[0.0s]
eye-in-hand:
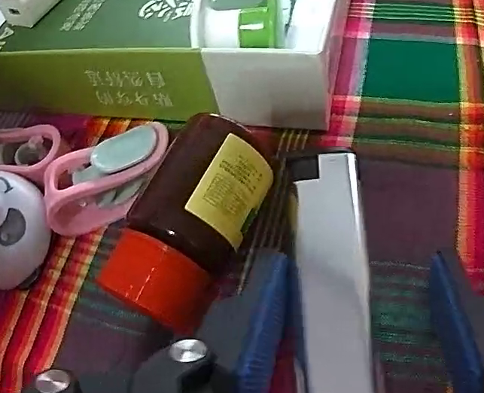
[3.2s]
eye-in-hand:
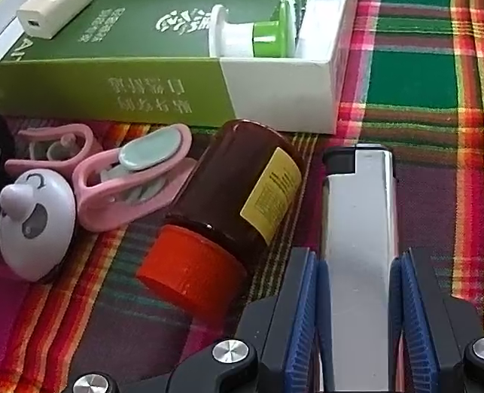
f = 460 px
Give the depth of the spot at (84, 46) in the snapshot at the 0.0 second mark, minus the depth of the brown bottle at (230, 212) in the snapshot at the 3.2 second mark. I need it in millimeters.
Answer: 86 millimetres
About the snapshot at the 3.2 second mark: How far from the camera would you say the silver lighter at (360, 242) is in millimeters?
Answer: 124 millimetres
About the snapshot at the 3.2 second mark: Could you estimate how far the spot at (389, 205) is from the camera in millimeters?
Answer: 127 millimetres
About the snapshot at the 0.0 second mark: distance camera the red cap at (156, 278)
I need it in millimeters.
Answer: 110 millimetres
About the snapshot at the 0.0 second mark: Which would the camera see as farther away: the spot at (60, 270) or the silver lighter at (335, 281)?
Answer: the spot at (60, 270)
